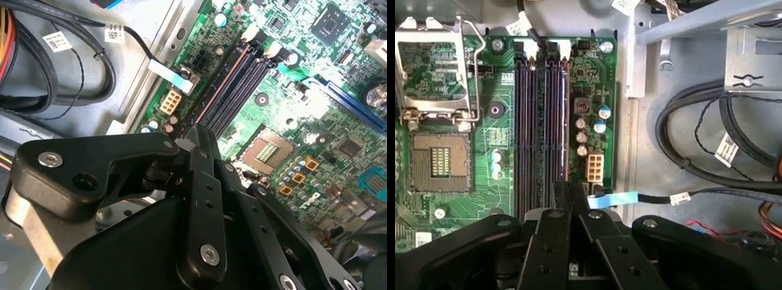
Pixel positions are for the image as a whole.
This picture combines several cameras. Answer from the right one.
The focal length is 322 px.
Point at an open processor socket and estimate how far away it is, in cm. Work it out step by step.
Position in the image: (440, 162)
Opposite edges: (411, 162), (469, 164)
Apparent size = √((469 - 411)² + (164 - 162)²) = 58 px
True size ≈ 4.0 cm
Distance = focal length · true size / apparent size = 322 · 4.0 / 58 = 22.2 cm
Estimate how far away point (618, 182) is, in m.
0.23
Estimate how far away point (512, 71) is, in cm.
21.5
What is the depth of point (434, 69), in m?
0.21
